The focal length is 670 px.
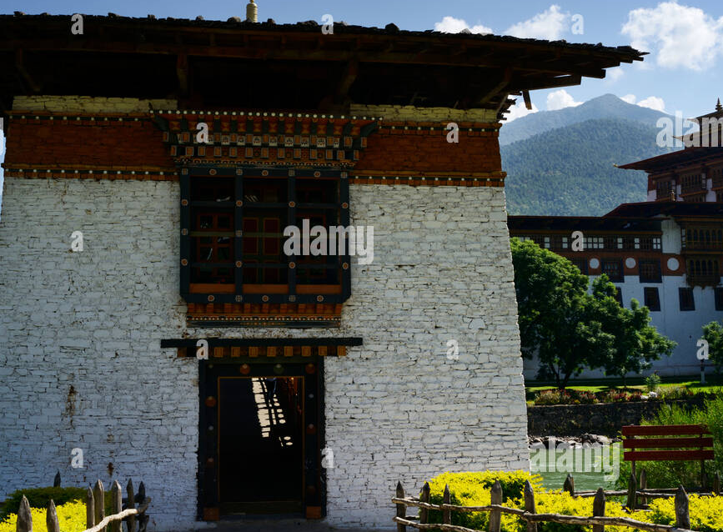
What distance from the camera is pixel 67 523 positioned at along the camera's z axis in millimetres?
6750

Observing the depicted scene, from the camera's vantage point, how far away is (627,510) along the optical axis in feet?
25.7

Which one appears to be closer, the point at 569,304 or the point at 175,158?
the point at 175,158

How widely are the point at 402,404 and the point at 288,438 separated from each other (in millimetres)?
9638

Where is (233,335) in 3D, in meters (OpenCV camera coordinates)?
(-2.24, 1.21, 11.56)

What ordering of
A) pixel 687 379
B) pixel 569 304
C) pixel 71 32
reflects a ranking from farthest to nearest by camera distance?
pixel 687 379
pixel 569 304
pixel 71 32

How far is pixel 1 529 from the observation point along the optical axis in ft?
18.7

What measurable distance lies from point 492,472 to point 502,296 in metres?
3.47

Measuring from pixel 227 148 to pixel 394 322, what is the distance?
4.28 metres

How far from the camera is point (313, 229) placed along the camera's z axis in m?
12.1

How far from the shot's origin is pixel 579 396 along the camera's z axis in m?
42.4

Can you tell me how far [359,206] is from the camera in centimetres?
1223

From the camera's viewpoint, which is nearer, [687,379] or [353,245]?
[353,245]

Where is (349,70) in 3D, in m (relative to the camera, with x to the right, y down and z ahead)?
(-0.21, -3.38, 11.69)

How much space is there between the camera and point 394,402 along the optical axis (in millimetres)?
11963

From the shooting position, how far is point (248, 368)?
11.7 meters

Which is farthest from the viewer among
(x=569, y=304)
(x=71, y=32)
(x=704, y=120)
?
(x=704, y=120)

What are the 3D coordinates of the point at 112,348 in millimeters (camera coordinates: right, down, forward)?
(-4250, 1416, 11243)

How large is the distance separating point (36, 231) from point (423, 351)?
281 inches

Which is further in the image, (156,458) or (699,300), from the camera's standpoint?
(699,300)

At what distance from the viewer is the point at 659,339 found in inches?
1751

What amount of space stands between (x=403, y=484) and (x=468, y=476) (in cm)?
175

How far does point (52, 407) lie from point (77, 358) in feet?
2.93
